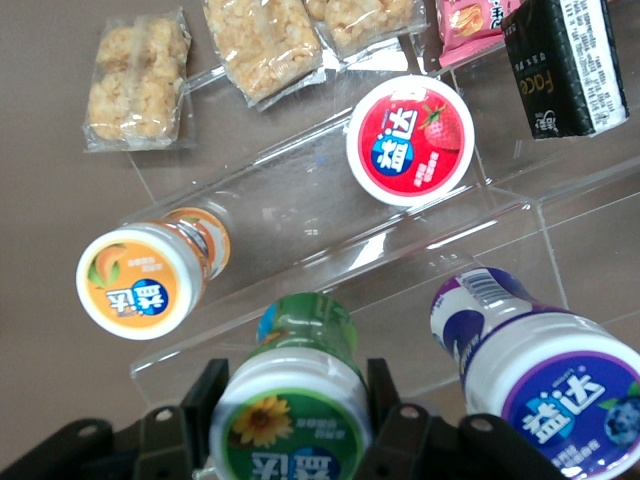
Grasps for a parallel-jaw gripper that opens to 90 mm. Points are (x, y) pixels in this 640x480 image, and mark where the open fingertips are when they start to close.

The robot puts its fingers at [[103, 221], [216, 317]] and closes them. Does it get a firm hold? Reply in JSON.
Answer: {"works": true}

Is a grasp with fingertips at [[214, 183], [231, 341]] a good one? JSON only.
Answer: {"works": false, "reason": "slips"}

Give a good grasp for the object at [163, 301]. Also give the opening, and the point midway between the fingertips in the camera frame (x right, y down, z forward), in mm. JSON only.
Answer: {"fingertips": [[121, 208], [202, 327]], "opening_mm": 77, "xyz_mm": [-87, 15, 207]}

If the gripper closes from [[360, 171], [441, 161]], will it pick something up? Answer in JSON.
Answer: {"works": false, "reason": "too_narrow"}

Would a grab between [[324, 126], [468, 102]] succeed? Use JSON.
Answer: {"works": true}

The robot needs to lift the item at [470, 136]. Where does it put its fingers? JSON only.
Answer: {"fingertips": [[383, 67], [415, 219]]}

